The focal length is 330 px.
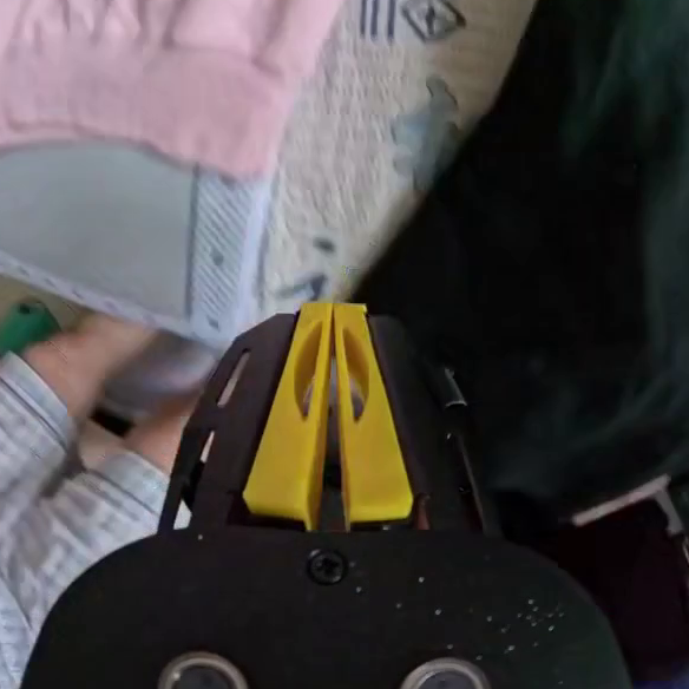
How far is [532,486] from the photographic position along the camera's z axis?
0.239 meters

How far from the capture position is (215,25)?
130mm

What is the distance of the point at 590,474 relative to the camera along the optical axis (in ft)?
0.701

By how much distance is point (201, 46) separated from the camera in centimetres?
14.1
